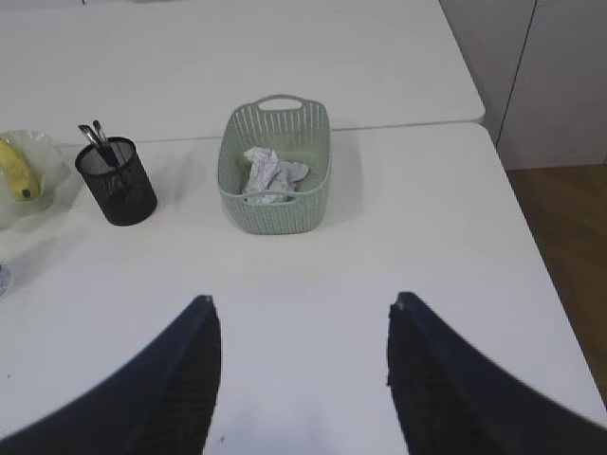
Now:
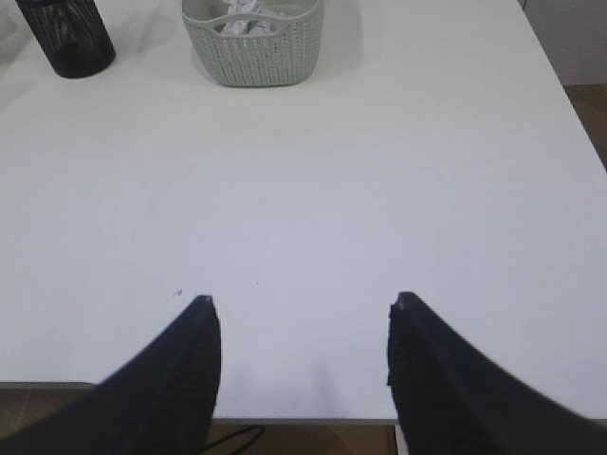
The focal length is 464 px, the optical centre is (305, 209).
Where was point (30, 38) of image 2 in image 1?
[83, 185]
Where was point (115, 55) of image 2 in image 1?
[157, 202]
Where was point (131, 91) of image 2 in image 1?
[172, 238]
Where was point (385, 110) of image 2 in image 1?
[384, 257]
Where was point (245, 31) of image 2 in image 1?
[266, 188]
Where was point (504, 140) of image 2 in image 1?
[483, 288]
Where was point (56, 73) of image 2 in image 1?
[108, 221]
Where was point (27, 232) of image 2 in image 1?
[93, 379]
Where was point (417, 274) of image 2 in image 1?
hidden
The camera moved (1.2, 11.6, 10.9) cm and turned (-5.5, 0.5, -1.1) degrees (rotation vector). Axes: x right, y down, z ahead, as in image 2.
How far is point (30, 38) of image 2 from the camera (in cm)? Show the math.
In image 1: (83, 185)
Lens distortion: small
With the camera's turn undone = (83, 185) rotated by (5.5, -0.5, 1.1) degrees = (77, 135)
Shift in y = 135 - 38 = 97 px
Pixels from centre = 135 - 209 = -74 px
Depth = (focal length · move down - pixels from centre · move ahead) / shift = (464 · 11.6 - (-74) · 10.9) / 97 = (5382.4 - (-806.6)) / 97 = 6189 / 97 = 63.8 cm
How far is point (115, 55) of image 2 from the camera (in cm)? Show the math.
In image 1: (157, 202)
Lens distortion: small
With the camera's turn undone = (157, 202) rotated by (5.5, -0.5, 1.1) degrees = (152, 154)
Shift in y = 154 - 55 = 99 px
Pixels from centre = 154 - 209 = -55 px
Depth = (focal length · move down - pixels from centre · move ahead) / shift = (464 · 11.6 - (-55) · 10.9) / 99 = (5382.4 - (-599.5)) / 99 = 5981.9 / 99 = 60.4 cm
